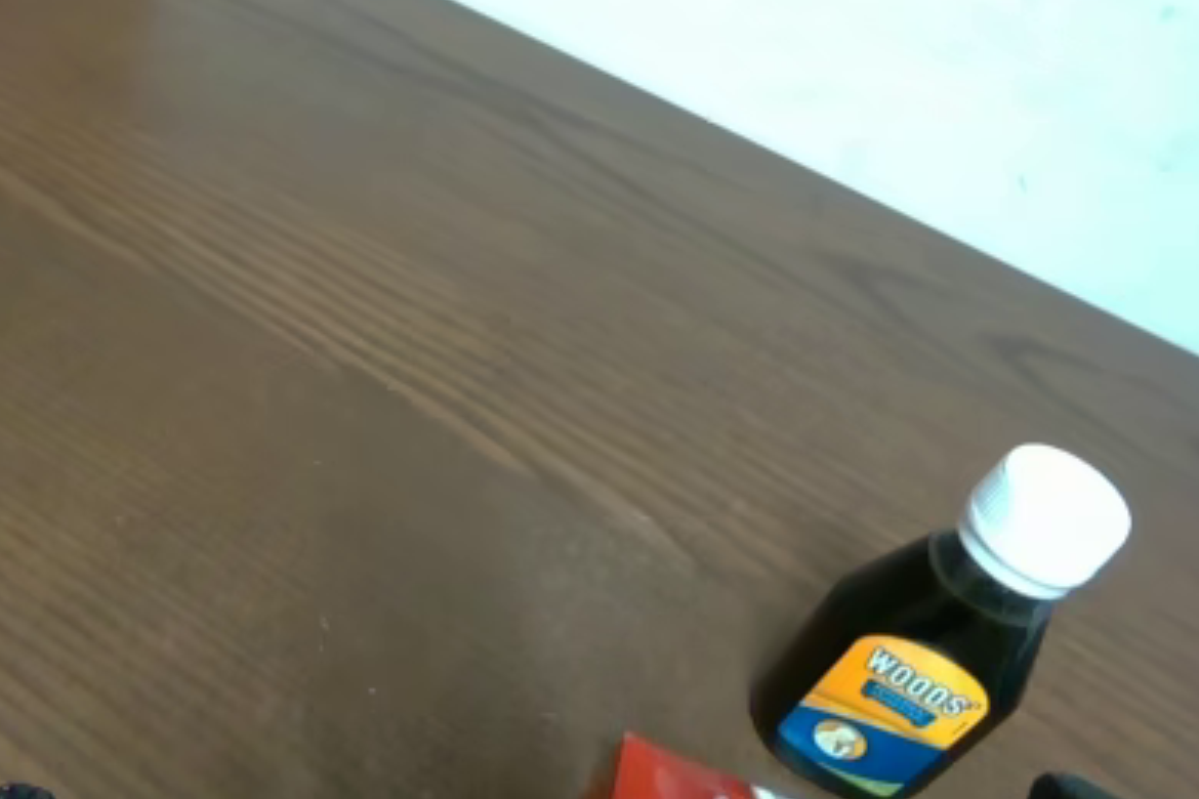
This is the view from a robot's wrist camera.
depth at the white cap seen at (1046,523): 8.4 inches
the bottle seen at (896,680) grip opening: 1.8 inches
the white cap seen at (1046,523)–the bottle seen at (896,680) distance: 2.2 inches
the white cap seen at (1046,523) span across: 1.3 inches
